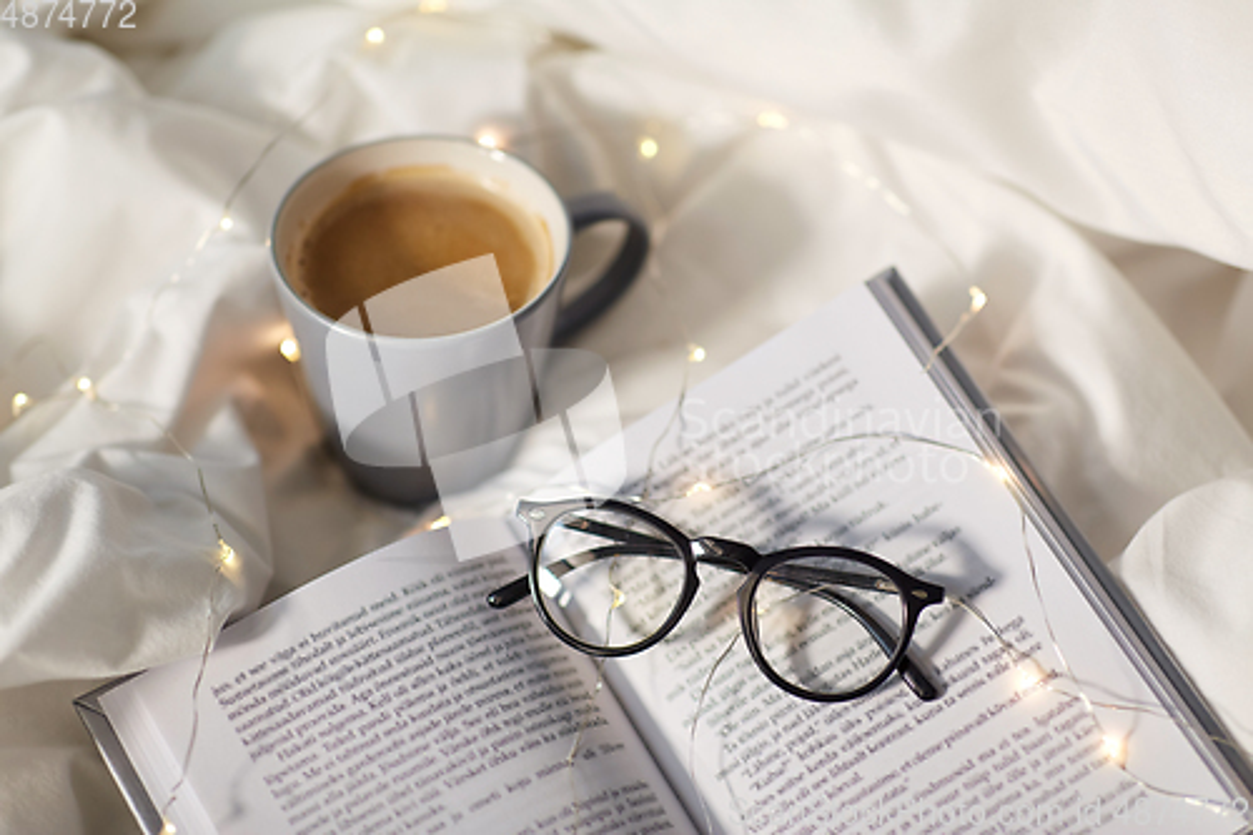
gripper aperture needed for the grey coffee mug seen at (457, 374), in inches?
My estimate is 3.9 inches.
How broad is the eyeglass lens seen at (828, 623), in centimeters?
roughly 4.8 centimeters
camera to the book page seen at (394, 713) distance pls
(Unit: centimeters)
About 36.8 centimeters.
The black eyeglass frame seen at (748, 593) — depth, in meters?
0.388 meters from the camera.
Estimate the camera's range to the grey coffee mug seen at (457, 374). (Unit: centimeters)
Maybe 38.4 centimeters.
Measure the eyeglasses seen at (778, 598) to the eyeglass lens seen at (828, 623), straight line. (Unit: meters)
Somewhere around 0.017 meters.
